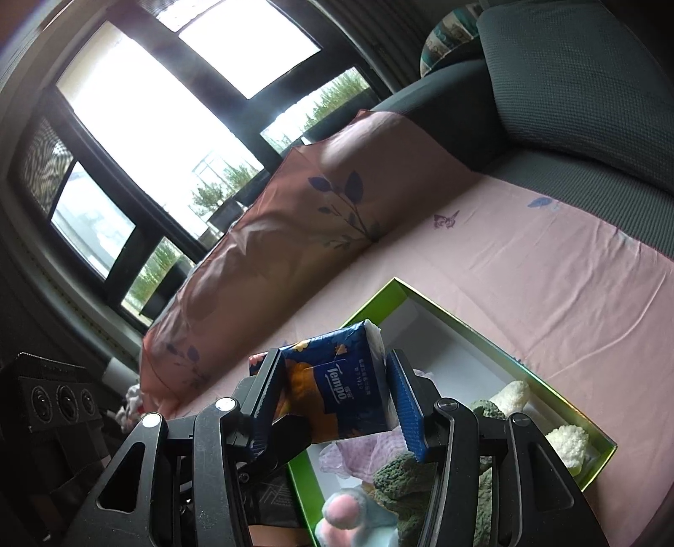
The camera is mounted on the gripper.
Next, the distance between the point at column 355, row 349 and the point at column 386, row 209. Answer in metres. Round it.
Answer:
~0.43 m
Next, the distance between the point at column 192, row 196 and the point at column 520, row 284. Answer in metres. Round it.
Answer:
~1.34 m
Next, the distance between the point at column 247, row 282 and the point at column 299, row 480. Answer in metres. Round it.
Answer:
~0.45 m
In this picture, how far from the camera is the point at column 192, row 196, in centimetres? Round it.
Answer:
~110 cm
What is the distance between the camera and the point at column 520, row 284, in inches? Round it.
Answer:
~10 in
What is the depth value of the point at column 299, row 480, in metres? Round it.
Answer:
~0.19 m
